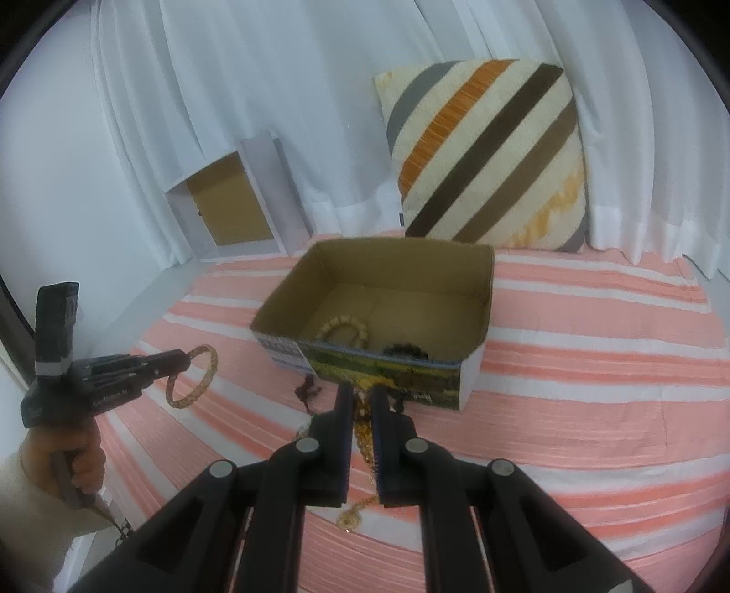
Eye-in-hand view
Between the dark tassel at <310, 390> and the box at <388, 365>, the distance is 13 centimetres.
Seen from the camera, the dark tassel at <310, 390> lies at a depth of 35 centimetres.
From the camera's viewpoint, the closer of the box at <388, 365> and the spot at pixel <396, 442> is the spot at pixel <396, 442>.
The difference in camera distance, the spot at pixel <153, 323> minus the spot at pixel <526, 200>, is 26 centimetres.
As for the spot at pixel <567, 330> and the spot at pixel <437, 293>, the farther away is the spot at pixel <437, 293>.
